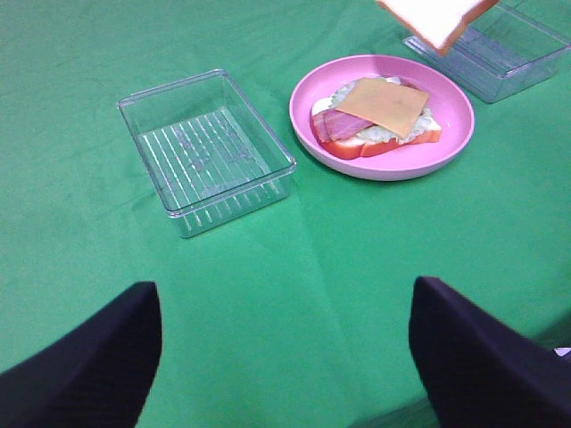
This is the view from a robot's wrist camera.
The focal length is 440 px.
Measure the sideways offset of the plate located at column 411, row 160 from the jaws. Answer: Right: 14.9 centimeters.
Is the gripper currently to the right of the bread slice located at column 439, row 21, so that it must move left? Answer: No.
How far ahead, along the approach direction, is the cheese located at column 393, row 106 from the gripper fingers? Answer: 40.9 centimeters.
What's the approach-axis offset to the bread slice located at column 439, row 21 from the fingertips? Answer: 33.4 centimeters.
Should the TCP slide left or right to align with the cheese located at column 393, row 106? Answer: Right.
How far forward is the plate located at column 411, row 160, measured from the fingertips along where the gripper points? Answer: 37.1 centimeters.
